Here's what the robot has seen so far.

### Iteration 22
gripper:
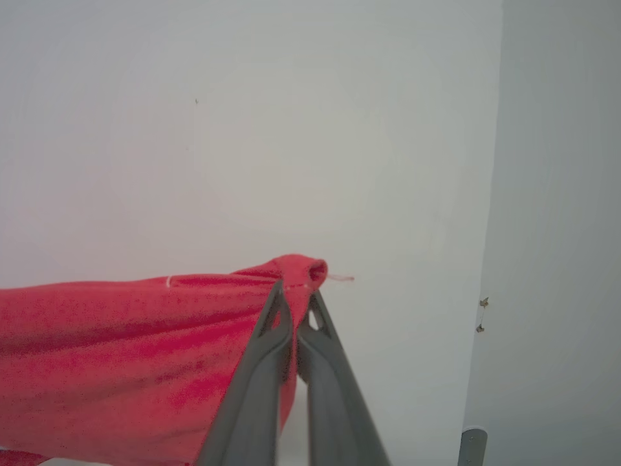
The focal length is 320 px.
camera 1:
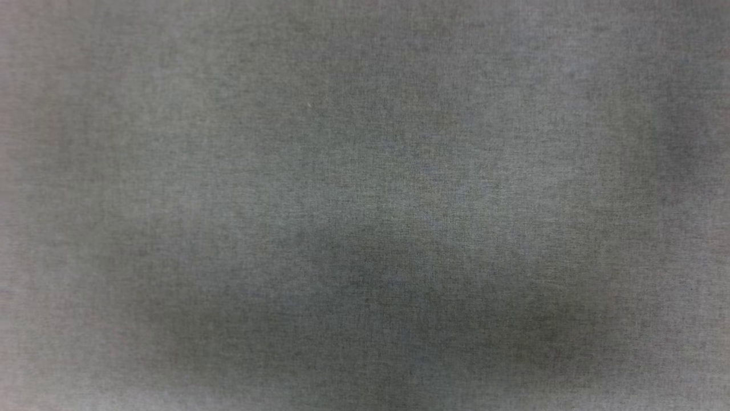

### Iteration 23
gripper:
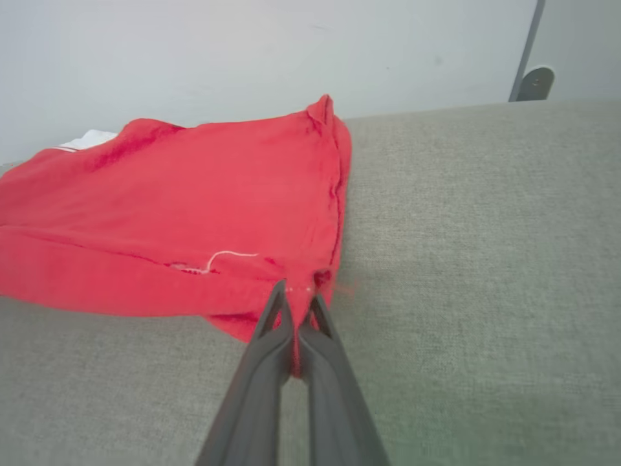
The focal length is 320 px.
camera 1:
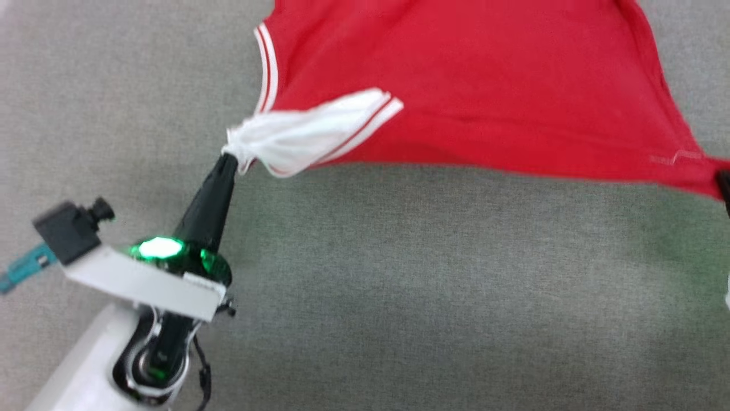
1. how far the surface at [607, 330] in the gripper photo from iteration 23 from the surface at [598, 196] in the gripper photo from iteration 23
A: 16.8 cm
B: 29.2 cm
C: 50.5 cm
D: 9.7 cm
D: 9.7 cm
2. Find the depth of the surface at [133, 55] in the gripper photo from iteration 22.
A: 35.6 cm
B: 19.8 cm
A: 35.6 cm
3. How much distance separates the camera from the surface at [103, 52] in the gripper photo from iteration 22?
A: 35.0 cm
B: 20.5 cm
A: 35.0 cm
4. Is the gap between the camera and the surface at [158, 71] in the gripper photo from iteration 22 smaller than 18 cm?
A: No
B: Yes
A: No
